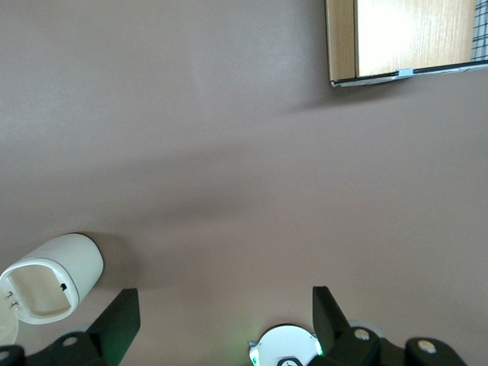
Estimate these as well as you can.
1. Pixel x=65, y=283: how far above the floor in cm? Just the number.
13.7
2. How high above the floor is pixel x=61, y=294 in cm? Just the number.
12.5
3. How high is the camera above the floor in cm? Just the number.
59.1
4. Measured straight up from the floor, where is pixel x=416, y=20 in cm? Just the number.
15.4
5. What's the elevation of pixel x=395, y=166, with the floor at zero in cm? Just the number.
0.0
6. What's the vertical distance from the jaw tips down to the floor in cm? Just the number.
45.7
